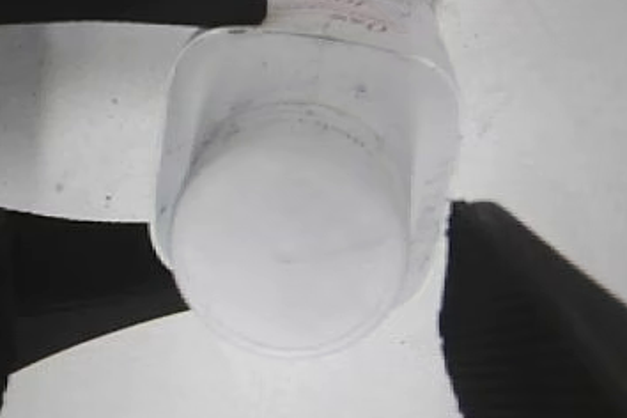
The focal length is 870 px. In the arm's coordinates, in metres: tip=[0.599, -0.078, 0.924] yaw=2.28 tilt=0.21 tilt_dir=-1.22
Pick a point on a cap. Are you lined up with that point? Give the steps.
Cap: at (286, 216)
Going straight down, the gripper lands at: (245, 221)
Offset right in the picture ≈ 0.006 m
Offset up in the picture ≈ 0.001 m
Picture right, in the arm's axes = (cos(yaw), sin(yaw)) = (cos(2.28), sin(2.28)) = (-0.651, 0.759)
Picture up, in the arm's axes = (-sin(yaw), cos(yaw)) = (-0.759, -0.651)
Move = offset right · picture right + offset up · picture up = 0.006 · (-0.651, 0.759) + 0.001 · (-0.759, -0.651) = (-0.005, 0.004) m
Target = tip + move = (0.599, -0.078) + (-0.005, 0.004) = (0.594, -0.074) m
Length of the move = √((-0.005)² + 0.004²) = 0.006 m
Lined up (within 0.02 m)? 0.006 < 0.02, so yes
